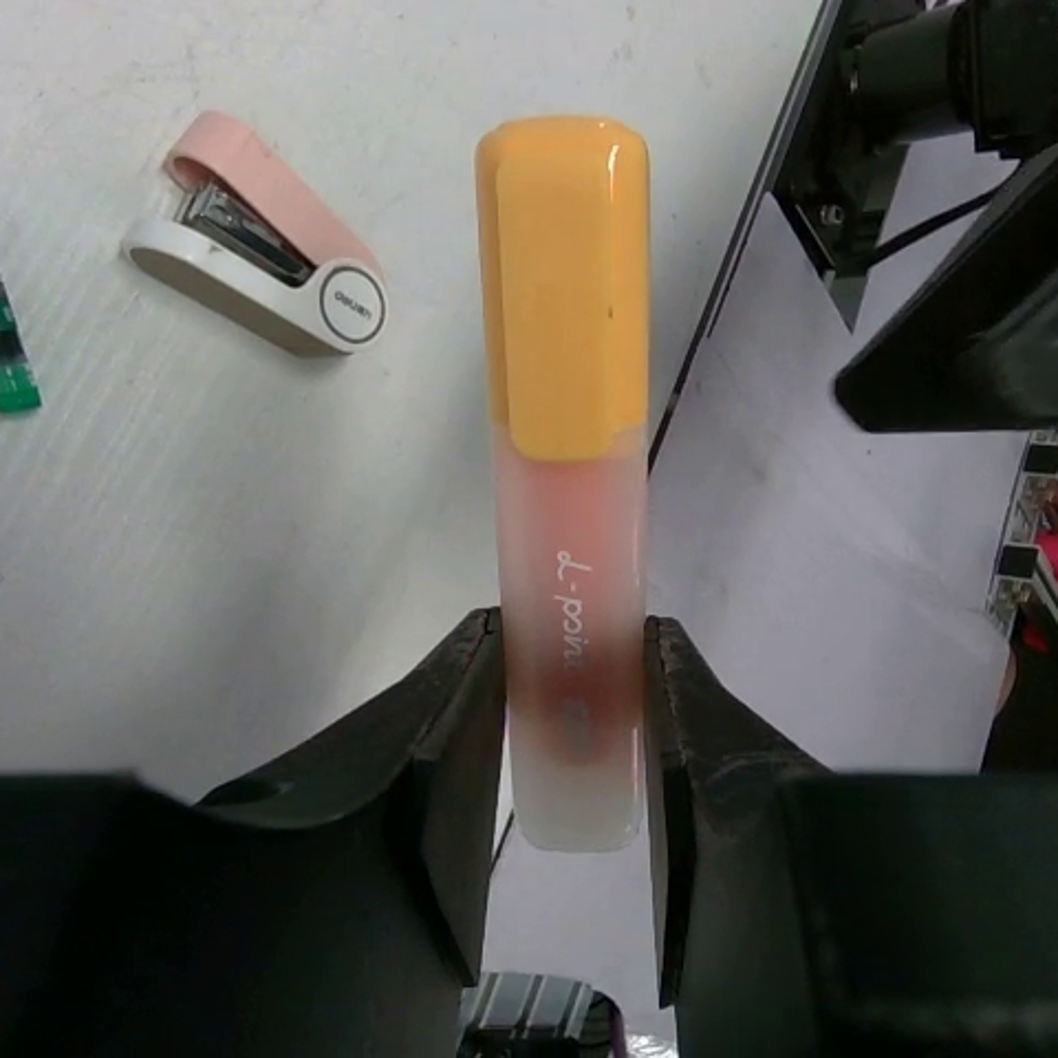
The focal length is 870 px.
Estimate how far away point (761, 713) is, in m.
0.485
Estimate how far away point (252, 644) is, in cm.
25.7
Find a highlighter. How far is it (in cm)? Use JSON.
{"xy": [563, 181], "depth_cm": 10.9}
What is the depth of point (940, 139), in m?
0.585
